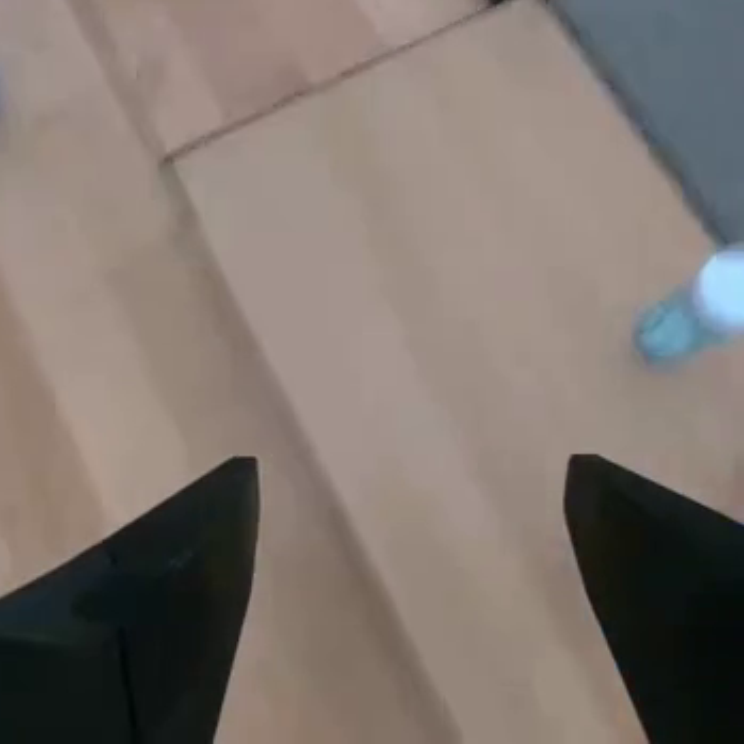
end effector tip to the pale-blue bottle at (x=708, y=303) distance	16 centimetres
